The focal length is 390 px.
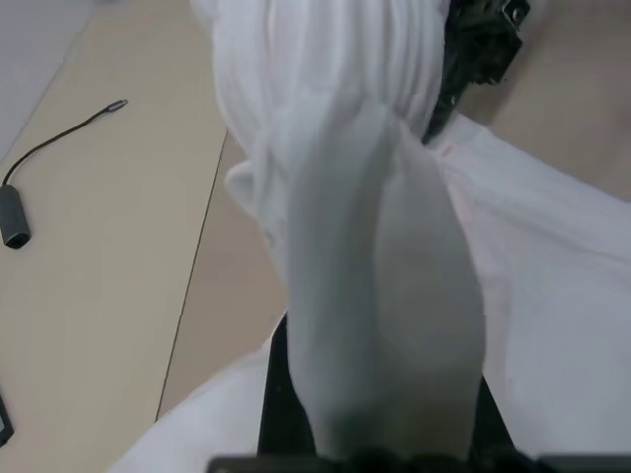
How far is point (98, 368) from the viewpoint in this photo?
32.6cm

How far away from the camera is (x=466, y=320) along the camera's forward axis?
76mm

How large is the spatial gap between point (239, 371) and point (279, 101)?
173 millimetres

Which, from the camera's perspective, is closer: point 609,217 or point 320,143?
point 320,143

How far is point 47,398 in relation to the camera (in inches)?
13.09

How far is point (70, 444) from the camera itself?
0.974 feet

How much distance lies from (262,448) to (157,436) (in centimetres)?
19.2

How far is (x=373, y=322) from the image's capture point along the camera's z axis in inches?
2.88

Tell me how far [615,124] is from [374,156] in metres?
0.273

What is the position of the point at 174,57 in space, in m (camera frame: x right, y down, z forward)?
(-0.207, -0.262, 0.562)

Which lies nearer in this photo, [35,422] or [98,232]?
[35,422]

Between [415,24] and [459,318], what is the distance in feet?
0.232

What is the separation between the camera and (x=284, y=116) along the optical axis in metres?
0.084

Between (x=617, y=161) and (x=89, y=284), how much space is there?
1.496 ft

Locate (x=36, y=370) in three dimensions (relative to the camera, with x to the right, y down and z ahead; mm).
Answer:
(-260, 125, 356)

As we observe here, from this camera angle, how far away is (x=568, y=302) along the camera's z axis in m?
0.216

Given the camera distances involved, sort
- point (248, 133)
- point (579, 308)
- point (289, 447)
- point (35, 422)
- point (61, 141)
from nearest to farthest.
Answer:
point (289, 447) → point (248, 133) → point (579, 308) → point (35, 422) → point (61, 141)

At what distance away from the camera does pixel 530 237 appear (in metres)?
0.240

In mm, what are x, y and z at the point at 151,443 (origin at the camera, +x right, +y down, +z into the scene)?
(-93, 117, 215)

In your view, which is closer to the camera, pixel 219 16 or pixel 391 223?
pixel 391 223

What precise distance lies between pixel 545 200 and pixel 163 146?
1.309 feet

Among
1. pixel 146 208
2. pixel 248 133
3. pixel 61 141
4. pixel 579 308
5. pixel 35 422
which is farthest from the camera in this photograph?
pixel 61 141

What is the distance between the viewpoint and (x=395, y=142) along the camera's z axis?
0.261 feet
